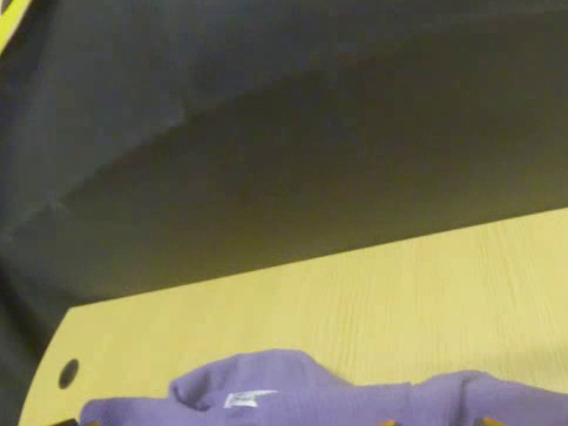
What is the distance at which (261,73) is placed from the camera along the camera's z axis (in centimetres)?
26.7

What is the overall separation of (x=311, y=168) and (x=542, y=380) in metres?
0.241

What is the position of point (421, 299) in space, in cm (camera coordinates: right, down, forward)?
(9.8, 7.2, 25.3)

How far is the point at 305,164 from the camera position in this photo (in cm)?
30.5

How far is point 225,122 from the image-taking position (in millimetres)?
303

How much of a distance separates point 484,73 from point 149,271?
0.433 metres

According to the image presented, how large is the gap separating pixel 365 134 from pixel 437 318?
6.33 inches

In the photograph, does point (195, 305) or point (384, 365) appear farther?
point (195, 305)

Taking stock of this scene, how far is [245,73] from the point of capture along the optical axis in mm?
271

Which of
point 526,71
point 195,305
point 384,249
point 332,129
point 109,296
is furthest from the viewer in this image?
point 109,296

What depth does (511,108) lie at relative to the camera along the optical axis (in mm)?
224

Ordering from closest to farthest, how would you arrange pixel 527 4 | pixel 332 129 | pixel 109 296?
pixel 527 4, pixel 332 129, pixel 109 296

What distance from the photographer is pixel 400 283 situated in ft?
0.919

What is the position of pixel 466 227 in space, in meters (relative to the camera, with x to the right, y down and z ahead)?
(0.156, 0.012, 0.297)

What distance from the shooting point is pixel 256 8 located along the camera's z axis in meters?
0.238

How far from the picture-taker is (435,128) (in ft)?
0.831

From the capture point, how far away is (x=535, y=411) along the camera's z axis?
0.401 feet

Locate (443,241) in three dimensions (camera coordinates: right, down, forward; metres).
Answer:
(0.134, 0.026, 0.298)

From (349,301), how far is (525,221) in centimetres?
16.7

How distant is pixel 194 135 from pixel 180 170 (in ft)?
0.149

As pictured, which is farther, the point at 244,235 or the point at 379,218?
the point at 244,235

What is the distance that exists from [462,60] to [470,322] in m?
0.203
